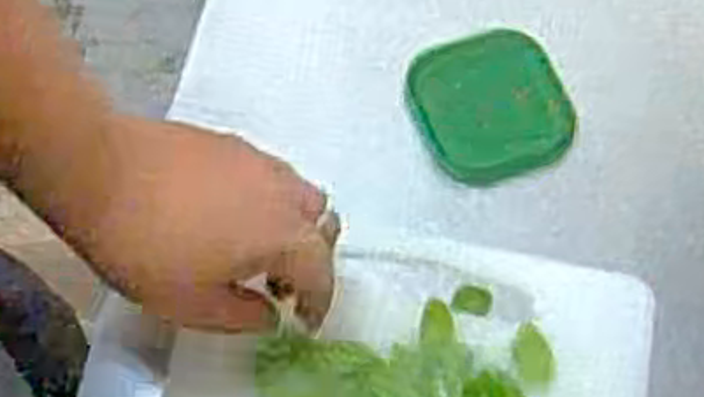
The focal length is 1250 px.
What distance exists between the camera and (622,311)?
0.654 meters

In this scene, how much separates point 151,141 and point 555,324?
24.1cm

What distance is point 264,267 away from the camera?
1.846 ft

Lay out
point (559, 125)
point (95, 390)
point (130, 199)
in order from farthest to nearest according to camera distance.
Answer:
point (559, 125)
point (95, 390)
point (130, 199)

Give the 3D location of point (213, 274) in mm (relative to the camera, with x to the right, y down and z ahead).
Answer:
(-61, 34, 554)

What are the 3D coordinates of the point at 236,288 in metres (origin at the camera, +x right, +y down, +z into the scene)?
(-0.052, 0.041, 0.570)

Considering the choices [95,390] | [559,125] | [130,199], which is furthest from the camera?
[559,125]

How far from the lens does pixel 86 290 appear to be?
54.2cm

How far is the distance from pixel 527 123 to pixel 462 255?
0.084m

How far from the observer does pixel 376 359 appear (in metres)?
0.631

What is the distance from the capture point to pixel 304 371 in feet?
2.062

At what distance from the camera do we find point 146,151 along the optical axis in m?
0.539

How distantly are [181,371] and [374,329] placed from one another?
0.099 metres

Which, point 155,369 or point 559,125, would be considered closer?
point 155,369

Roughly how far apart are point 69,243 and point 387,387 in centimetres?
18.4

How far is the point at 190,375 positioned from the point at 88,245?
118 millimetres

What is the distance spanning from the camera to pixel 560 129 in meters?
0.689

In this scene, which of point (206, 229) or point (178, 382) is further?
point (178, 382)

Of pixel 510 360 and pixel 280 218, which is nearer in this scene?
pixel 280 218

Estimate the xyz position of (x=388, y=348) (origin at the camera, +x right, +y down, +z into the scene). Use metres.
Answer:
(0.019, 0.076, 0.634)

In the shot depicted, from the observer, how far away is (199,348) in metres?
0.628

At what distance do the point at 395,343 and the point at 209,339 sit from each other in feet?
0.307

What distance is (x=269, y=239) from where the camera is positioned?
55.8 centimetres
